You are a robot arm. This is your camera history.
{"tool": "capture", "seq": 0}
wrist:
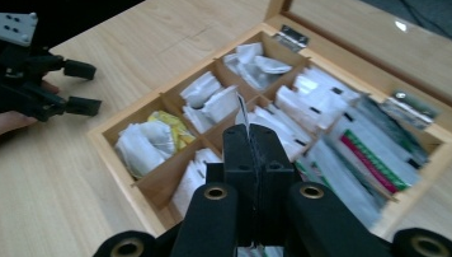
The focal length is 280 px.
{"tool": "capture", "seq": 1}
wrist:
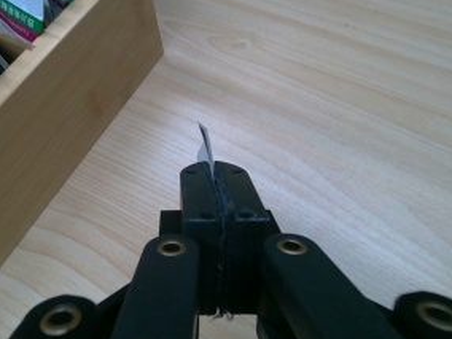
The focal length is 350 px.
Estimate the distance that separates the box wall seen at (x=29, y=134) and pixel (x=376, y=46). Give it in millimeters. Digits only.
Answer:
225
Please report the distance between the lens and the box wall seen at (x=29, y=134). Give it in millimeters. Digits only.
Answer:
160
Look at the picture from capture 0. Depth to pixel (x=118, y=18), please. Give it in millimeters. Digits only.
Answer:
494
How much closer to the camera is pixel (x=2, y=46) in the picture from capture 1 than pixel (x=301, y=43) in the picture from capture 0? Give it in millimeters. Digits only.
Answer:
135
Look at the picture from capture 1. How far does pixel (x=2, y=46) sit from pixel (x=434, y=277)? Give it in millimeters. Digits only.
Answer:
242
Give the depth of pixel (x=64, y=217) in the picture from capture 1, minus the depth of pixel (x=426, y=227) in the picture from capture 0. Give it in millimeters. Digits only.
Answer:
-58
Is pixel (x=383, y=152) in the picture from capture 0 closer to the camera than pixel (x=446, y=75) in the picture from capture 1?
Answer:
Yes
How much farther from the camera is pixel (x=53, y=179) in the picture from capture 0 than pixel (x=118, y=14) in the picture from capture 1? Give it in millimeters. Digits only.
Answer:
133
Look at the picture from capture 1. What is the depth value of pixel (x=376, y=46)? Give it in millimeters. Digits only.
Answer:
245
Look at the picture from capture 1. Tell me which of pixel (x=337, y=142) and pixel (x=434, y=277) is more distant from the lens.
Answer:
pixel (x=337, y=142)
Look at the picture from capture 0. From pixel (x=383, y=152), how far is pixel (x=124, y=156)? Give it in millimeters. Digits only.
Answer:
215
